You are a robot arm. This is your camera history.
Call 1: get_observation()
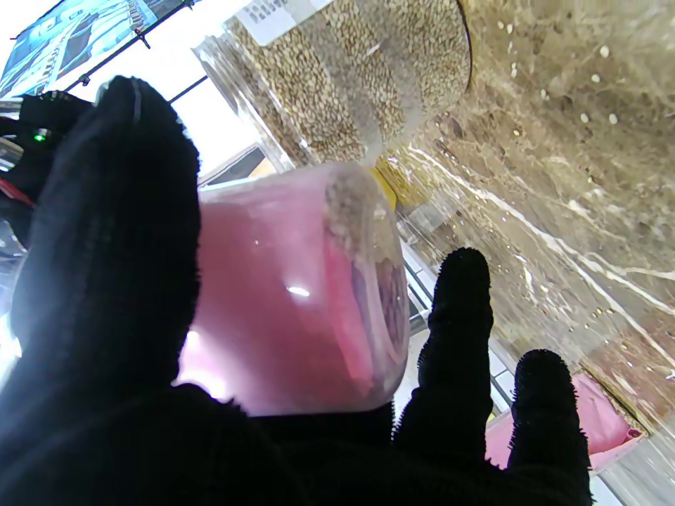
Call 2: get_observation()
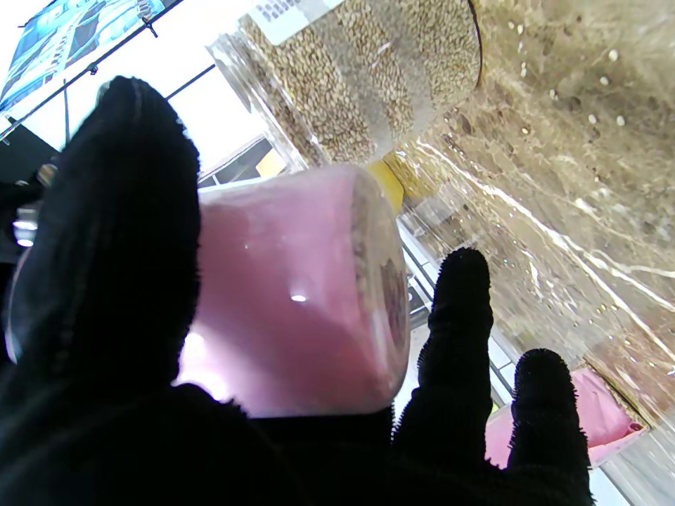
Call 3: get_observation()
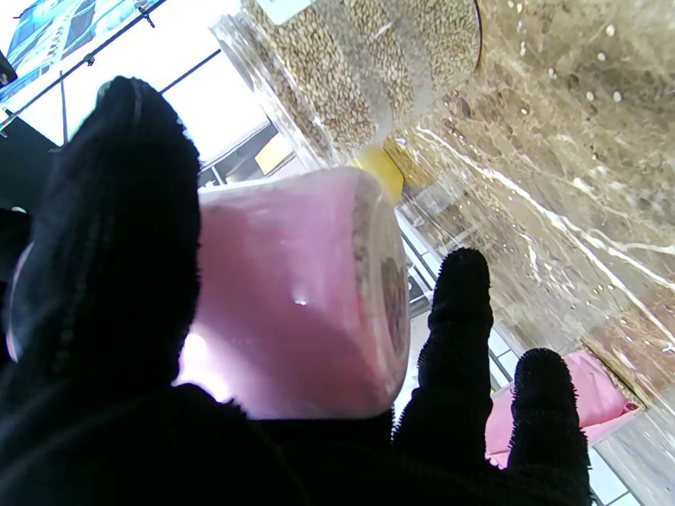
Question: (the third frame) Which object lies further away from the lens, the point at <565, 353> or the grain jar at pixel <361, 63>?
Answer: point at <565, 353>

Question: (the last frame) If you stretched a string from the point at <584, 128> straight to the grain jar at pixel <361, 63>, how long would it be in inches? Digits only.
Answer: 3.2

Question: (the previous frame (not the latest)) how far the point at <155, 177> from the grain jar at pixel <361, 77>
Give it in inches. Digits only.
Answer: 3.5

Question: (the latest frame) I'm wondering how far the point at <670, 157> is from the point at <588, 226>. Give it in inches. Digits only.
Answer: 2.5

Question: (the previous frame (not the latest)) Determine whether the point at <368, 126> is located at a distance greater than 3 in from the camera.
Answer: Yes.

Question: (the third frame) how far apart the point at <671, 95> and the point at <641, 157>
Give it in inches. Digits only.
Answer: 1.0

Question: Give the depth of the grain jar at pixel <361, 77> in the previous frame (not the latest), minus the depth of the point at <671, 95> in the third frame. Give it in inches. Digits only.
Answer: 1.1

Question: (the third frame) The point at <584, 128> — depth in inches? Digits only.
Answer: 5.5

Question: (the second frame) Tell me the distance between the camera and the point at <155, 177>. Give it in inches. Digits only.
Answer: 2.5

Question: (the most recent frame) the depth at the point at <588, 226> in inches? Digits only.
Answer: 6.9

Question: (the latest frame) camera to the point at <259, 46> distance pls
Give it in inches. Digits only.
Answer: 5.1

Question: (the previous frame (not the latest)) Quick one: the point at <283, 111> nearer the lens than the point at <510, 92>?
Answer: Yes.

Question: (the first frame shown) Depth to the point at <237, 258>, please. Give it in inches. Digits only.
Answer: 3.3

